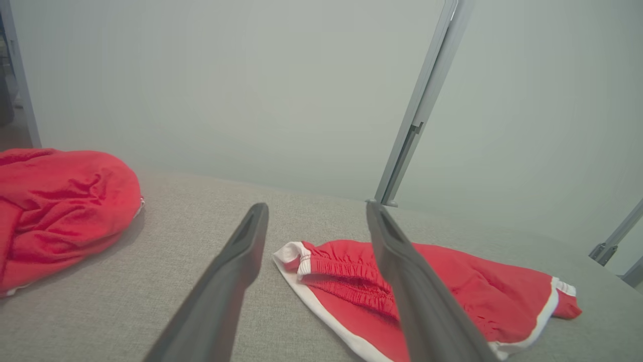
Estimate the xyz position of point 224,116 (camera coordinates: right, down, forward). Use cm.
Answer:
(-25.1, -19.4, 63.1)

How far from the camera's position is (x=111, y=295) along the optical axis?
20.3 centimetres

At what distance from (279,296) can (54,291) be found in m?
0.190

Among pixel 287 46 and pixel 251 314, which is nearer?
pixel 251 314

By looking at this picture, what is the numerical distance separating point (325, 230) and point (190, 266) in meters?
0.176

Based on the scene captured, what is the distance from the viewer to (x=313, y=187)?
750 mm

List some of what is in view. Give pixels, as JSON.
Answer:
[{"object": "garment", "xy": [452, 286]}]

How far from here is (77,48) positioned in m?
0.525

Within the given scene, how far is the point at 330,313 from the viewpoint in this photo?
227mm

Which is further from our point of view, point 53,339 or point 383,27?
point 383,27

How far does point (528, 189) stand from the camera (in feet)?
2.650

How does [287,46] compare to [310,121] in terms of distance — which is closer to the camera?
[287,46]

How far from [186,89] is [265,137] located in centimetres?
21.8

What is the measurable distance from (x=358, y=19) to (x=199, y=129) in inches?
18.66

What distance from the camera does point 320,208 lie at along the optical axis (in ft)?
1.354

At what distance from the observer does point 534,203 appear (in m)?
0.836

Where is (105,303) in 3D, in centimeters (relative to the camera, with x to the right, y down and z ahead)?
(-18.0, 9.2, 19.6)

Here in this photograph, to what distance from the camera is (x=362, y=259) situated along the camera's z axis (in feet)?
0.873
